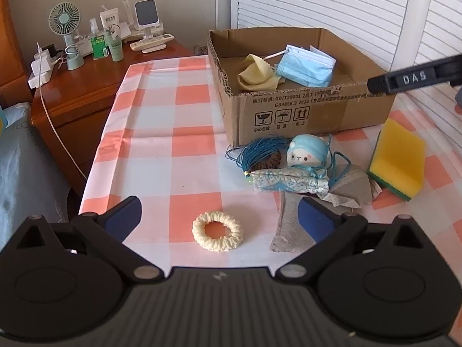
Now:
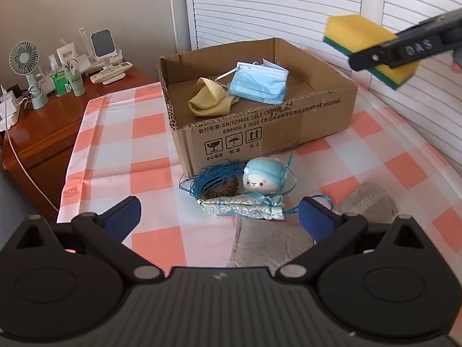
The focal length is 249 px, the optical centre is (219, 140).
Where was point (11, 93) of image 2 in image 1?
[46, 51]
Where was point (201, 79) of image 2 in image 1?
[250, 56]
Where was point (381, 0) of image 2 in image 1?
[424, 7]
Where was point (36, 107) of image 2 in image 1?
[70, 67]
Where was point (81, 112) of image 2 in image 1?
[118, 76]
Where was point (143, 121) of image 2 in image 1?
[187, 90]
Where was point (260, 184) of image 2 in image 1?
[305, 158]
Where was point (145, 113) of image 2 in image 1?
[189, 82]
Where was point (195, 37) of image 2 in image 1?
[236, 19]
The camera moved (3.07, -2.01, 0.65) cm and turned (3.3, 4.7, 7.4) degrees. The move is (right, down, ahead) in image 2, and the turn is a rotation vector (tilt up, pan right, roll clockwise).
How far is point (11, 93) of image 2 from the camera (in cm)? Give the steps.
Match in image 1: (46, 51)
Lens distortion: too large to triangulate
Depth by eye ≈ 54.6 cm
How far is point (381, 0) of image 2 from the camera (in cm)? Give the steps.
Match in image 1: (424, 7)
Lens distortion: too large to triangulate
Depth by eye ≈ 35.3 cm
